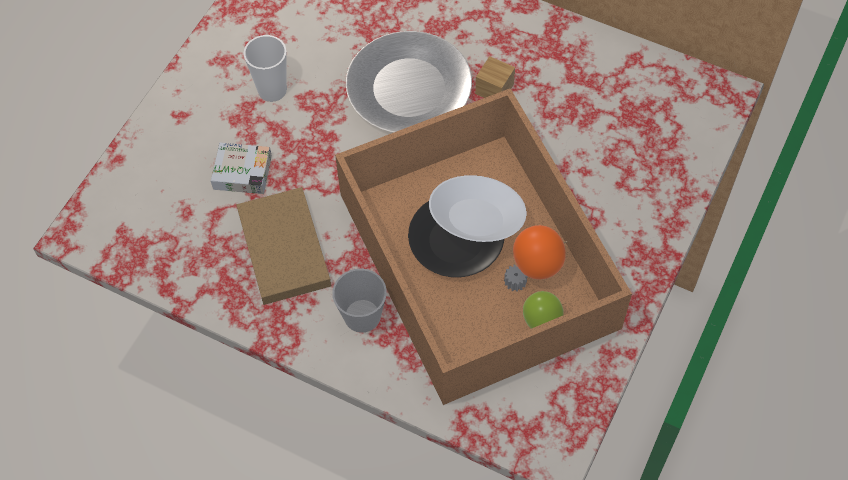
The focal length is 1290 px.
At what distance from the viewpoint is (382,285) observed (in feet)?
6.314

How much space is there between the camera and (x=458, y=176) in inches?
82.70

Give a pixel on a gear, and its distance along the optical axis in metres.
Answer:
[515,278], 1.981 metres

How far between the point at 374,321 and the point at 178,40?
1523 mm

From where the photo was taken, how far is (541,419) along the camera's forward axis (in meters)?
1.898

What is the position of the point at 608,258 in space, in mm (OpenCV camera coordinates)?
(271, 27, 1891)

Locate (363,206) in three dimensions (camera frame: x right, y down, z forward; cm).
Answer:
(-9.1, -5.0, 193.9)

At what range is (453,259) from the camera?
2022 mm

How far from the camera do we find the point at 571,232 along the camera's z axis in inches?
78.31

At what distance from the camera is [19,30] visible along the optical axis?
3.244 metres

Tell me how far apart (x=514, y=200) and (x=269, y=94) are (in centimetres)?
45.8

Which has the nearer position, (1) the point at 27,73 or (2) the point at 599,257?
(2) the point at 599,257

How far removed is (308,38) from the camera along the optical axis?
2.246 metres

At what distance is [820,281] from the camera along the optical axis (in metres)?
2.870

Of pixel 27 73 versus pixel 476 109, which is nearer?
pixel 476 109

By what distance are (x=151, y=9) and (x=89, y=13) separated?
0.515ft

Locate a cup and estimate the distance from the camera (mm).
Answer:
(267, 66), 2174 mm

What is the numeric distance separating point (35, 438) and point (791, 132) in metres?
1.769

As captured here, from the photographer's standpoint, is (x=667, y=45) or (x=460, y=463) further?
(x=460, y=463)
